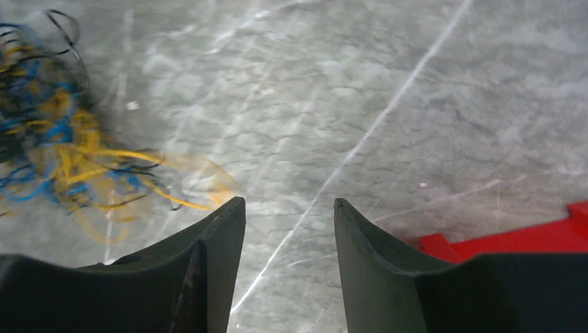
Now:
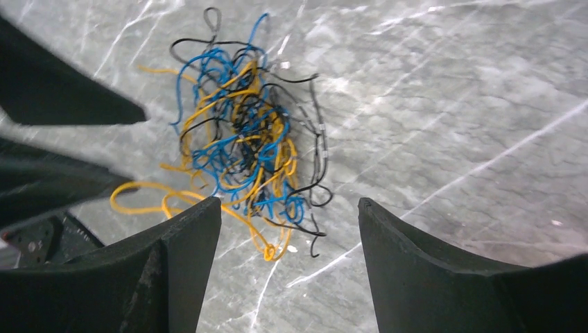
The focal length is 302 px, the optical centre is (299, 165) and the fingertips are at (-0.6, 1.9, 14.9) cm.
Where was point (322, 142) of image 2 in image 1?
[199, 174]
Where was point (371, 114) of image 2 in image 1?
[236, 133]
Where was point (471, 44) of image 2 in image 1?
[305, 42]
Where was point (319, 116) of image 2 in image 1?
[187, 150]
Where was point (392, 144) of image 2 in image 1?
[267, 157]
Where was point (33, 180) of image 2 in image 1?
out of view
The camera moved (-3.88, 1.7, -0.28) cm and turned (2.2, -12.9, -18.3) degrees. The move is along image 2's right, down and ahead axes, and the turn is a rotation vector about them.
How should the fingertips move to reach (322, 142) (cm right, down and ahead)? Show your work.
In image 1: (199, 174)
Lens distortion: small
Corrected for the turn = (199, 174) rotated by (-2.2, 12.9, 18.3) degrees = (270, 165)
Parallax in x = 270 − 322 = -52 px
Pixels from centre = 270 − 299 = -29 px
Depth = (focal length × move right − pixels from centre × move ahead) / parallax = (302 × (-3.88) − (-29) × (-0.28)) / (-52) = (-1171.76 − 8.12) / (-52) = -1179.88 / (-52) = 22.7 cm
Right of the camera = (x − centre x) × depth / focal length = (322 − 299) × 22.7 / 302 = 1.7 cm
Down from the camera = (y − centre y) × depth / focal length = (142 − 165) × 22.7 / 302 = -1.7 cm
Offset = (right, down, depth) − fingertips = (1.7, -1.7, 22.7) − (-0.6, 1.9, 14.9) = (2.3, -3.6, 7.8) cm
Between the fingers? no
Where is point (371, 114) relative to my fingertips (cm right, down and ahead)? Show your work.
In image 1: (236, 133)
Lens distortion: small
Corrected for the turn = (236, 133) rotated by (-2.2, 12.9, 18.3) degrees = (315, 138)
Parallax in x = 315 − 371 = -56 px
Pixels from centre = 315 − 299 = 16 px
Depth = (focal length × move right − pixels from centre × move ahead) / parallax = (302 × (-3.88) − 16 × (-0.28)) / (-56) = (-1171.76 − (-4.48)) / (-56) = -1167.28 / (-56) = 20.8 cm
Right of the camera = (x − centre x) × depth / focal length = (371 − 299) × 20.8 / 302 = 5.0 cm
Down from the camera = (y − centre y) × depth / focal length = (114 − 165) × 20.8 / 302 = -3.5 cm
Offset = (right, down, depth) − fingertips = (5.0, -3.5, 20.8) − (-0.6, 1.9, 14.9) = (5.6, -5.4, 5.9) cm
Between the fingers? no
